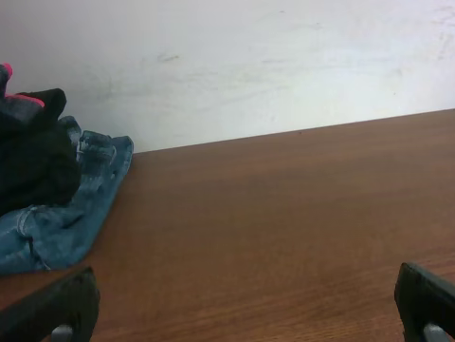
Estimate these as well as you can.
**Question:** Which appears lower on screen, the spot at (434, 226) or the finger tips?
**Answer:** the finger tips

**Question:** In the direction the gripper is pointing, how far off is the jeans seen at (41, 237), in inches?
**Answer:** approximately 7.7 in

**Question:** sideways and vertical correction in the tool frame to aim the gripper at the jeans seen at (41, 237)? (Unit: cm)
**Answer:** 22.7 cm left, 13.7 cm down

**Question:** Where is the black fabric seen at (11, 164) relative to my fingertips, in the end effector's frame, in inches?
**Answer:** 10.7 in left, 2.8 in down, 9.6 in forward

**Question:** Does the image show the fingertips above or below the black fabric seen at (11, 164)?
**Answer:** below

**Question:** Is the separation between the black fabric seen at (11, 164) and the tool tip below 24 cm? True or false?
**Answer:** false

